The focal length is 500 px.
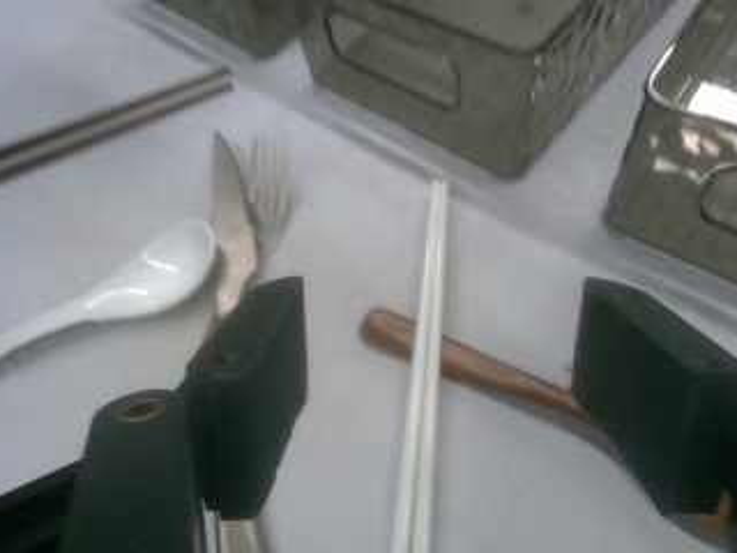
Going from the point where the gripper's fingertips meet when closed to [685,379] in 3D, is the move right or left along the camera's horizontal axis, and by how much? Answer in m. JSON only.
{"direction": "right", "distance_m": 0.029}

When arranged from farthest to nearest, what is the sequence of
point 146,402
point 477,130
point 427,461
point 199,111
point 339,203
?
point 199,111
point 339,203
point 477,130
point 427,461
point 146,402

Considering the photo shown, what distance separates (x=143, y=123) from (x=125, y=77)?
0.053 meters

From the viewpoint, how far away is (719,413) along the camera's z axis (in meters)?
0.066

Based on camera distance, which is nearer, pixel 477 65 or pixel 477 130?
pixel 477 65

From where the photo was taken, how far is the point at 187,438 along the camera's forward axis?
62 millimetres

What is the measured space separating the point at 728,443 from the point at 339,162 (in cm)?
24.0

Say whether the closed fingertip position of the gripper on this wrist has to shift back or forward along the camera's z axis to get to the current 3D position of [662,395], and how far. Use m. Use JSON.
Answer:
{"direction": "back", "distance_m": 0.040}

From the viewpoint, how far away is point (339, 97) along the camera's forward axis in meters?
0.306

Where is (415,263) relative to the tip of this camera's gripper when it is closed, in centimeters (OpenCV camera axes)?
(0.8, -1.3, 12.9)

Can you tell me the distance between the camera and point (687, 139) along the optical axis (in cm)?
17.0

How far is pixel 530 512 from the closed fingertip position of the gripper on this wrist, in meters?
0.114

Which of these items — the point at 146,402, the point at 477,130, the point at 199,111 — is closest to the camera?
the point at 146,402

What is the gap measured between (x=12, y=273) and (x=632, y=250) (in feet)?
1.036

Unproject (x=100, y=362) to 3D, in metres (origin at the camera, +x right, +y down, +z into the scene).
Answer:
(-0.125, 0.040, 0.240)

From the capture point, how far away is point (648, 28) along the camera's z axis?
0.290 meters

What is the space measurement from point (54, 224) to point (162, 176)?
2.54 inches

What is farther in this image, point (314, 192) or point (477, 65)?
point (314, 192)

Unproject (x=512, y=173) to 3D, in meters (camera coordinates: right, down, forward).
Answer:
(0.073, -0.052, 0.250)

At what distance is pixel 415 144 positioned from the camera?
27.7 cm

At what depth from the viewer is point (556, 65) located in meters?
0.209

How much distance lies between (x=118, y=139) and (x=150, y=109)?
0.029 m

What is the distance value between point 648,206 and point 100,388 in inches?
10.03

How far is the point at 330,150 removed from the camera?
0.285 m

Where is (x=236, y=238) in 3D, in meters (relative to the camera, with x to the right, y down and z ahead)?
(-0.065, -0.019, 0.253)

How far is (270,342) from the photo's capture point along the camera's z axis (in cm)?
7.8

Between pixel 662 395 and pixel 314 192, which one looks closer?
pixel 662 395
